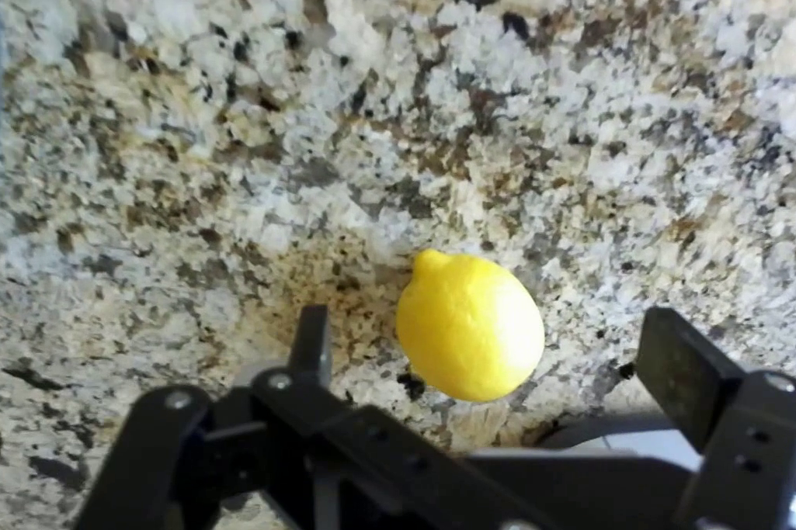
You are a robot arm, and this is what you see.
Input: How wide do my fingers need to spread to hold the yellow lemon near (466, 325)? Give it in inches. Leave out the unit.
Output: 2.4
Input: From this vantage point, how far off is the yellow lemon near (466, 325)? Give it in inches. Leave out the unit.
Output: 8.6
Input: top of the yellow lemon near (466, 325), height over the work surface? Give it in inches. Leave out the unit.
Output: 2.2
